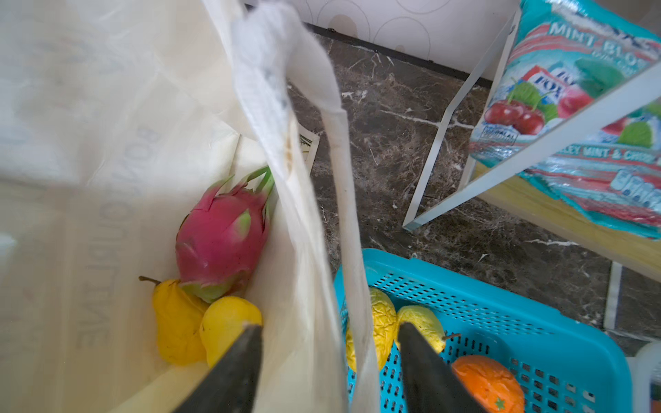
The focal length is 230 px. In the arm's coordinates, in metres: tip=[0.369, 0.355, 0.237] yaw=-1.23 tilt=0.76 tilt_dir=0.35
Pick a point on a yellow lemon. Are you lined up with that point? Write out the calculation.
Yellow lemon: at (416, 314)
Where the gripper would land if lowered vertically: (330, 297)
Offset right in the image ≈ 0.097 m
Offset up in the image ≈ -0.015 m
Image right, in the arm's axes = (cos(yaw), sin(yaw)) = (cos(-1.23), sin(-1.23)) = (0.334, -0.942)
Image up, in the arm's axes = (-sin(yaw), cos(yaw)) = (0.942, 0.334)
Move = offset right * image right + offset up * image up = 0.097 * (0.334, -0.942) + (-0.015) * (0.942, 0.334) = (0.018, -0.096) m
New position = tip + move = (0.369, 0.355) + (0.018, -0.096) = (0.387, 0.259) m
Distance to move = sqrt(0.018^2 + (-0.096)^2) = 0.098 m
Lined up (within 0.02 m)? 0.098 >= 0.02, so no
